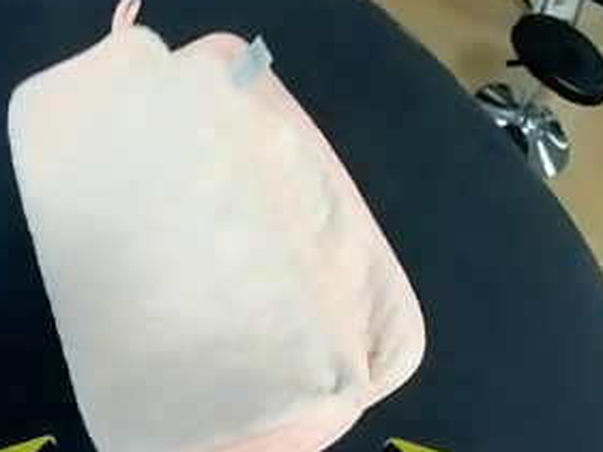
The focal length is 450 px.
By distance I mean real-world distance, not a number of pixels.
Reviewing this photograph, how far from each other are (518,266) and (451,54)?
1.272 m

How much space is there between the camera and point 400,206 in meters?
0.334

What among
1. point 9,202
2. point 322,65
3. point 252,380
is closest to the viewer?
point 252,380

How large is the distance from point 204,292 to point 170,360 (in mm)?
46

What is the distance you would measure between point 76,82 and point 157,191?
132mm

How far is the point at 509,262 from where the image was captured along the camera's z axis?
317mm

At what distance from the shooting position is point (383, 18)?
427 mm

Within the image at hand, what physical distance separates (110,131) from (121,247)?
0.106 meters

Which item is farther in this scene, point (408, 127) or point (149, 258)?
point (408, 127)

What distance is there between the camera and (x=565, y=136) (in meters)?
1.253

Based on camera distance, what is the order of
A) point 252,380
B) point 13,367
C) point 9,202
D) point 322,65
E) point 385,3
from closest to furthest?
point 252,380 < point 13,367 < point 9,202 < point 322,65 < point 385,3

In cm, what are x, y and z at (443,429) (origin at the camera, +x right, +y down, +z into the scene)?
(9.7, 12.8, 26.5)

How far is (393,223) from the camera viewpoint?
327 mm

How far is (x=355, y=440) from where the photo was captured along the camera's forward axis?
26.1cm

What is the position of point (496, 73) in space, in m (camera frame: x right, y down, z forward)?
(0.660, -0.519, 1.354)

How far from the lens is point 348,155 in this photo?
1.155ft

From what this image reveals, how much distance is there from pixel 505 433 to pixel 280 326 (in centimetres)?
17.5

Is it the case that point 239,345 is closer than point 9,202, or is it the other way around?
point 239,345

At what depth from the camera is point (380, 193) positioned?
1.109 feet

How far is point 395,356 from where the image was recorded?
27.1 centimetres

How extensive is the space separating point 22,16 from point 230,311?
1.568ft

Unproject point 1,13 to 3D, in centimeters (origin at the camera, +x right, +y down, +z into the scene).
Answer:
(-37.3, -30.2, 45.4)

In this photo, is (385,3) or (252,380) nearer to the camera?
(252,380)
